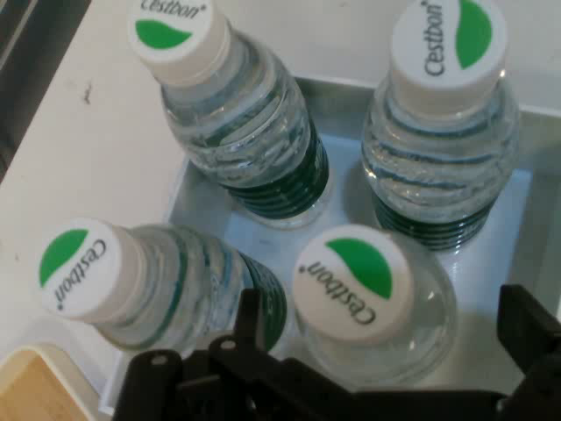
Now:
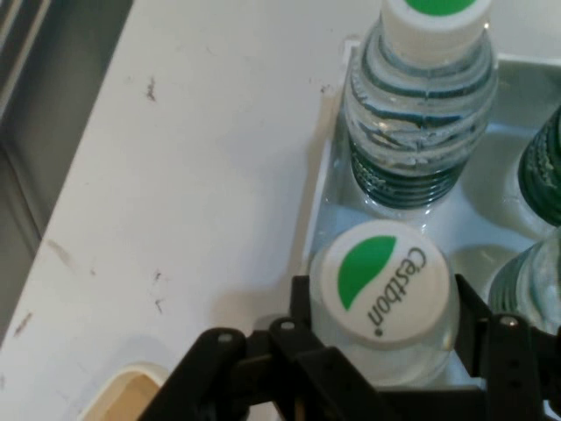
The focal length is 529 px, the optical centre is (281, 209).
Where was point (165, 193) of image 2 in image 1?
[86, 190]
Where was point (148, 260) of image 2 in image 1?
hidden
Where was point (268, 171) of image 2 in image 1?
[178, 176]
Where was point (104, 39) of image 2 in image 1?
hidden
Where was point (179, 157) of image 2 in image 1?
[103, 158]
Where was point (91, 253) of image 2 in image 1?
[17, 240]
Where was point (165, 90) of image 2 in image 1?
[99, 95]
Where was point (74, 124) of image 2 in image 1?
hidden
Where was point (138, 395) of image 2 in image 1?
[37, 372]
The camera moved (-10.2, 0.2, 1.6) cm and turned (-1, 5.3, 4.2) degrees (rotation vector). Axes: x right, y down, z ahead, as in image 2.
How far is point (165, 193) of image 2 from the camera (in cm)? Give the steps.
In image 1: (86, 190)
Lens distortion: small
Without the rotation = (86, 190) rotated by (1, -5.3, -4.2) degrees = (27, 197)
Disparity in x = 27 - 165 = -138 px
Pixels from centre = 27 - 281 = -254 px
Depth = (focal length * move right - pixels from centre * move ahead) / disparity = (529 * (-10.2) - (-254) * 1.6) / (-138) = (-5395.8 - (-406.4)) / (-138) = -4989.4 / (-138) = 36.2 cm
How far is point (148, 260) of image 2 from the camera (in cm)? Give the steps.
In image 1: hidden, so can't triangulate
Depth: about 35.9 cm
